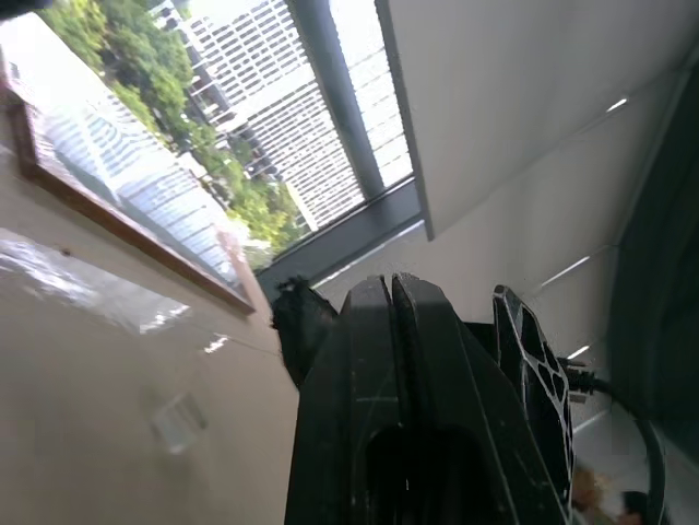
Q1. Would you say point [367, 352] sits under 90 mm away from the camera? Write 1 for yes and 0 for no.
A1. 1

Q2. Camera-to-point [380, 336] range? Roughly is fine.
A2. The depth is 70 mm.

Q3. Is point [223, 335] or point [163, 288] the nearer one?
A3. Point [163, 288], I think.

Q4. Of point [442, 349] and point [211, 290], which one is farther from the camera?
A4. Point [211, 290] lies farther out.

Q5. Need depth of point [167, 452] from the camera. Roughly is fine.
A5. Point [167, 452] sits about 251 mm away.

